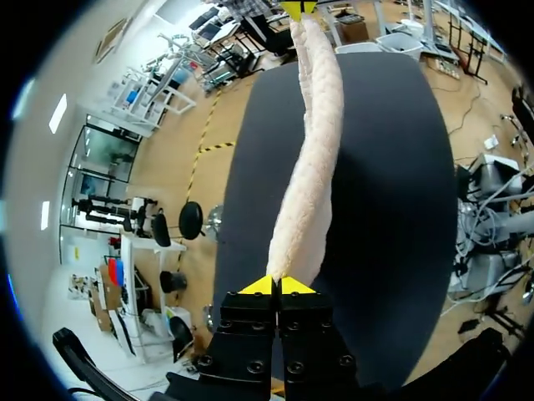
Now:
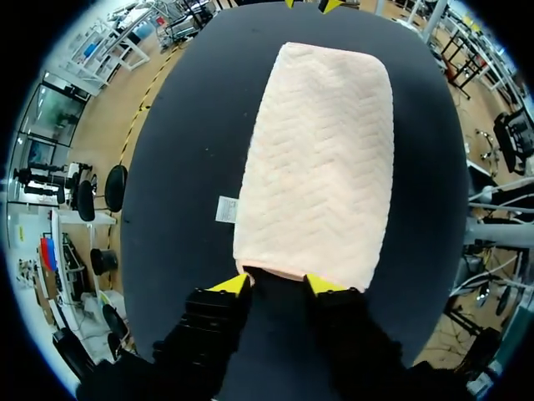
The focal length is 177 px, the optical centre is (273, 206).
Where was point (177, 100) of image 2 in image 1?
[250, 164]
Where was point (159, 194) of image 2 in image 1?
[250, 224]
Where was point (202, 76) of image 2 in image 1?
[263, 146]
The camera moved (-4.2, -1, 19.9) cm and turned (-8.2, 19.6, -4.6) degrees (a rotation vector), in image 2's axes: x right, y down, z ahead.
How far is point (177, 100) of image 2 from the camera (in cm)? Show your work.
Match in image 1: (250, 164)
Lens distortion: too large to triangulate
Depth ≈ 26.2 cm
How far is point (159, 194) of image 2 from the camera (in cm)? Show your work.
Match in image 1: (250, 224)
Lens distortion: too large to triangulate
Depth ≈ 25.2 cm
